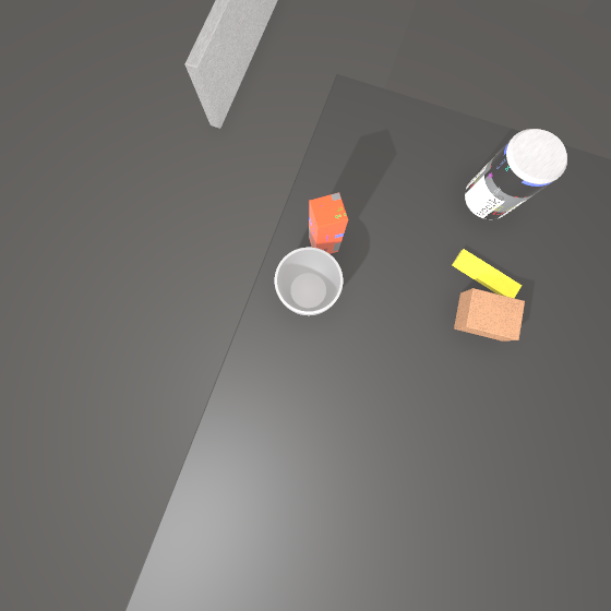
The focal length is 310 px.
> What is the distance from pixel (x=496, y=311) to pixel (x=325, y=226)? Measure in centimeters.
About 26.4 cm
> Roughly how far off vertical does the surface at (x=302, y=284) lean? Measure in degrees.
About 90 deg
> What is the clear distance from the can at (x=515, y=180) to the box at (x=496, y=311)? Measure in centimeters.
About 12.3 cm
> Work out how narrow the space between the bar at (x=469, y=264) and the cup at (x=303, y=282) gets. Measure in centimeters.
About 18.1 cm
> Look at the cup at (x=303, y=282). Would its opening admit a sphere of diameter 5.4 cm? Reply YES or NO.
YES
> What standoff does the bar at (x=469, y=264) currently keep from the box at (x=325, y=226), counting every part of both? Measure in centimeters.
About 17.3 cm
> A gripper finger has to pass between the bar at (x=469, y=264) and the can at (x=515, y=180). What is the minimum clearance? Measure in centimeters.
About 6.1 cm
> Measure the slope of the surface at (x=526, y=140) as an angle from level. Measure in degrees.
About 0 deg
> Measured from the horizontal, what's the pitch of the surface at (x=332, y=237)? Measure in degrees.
About 90 deg
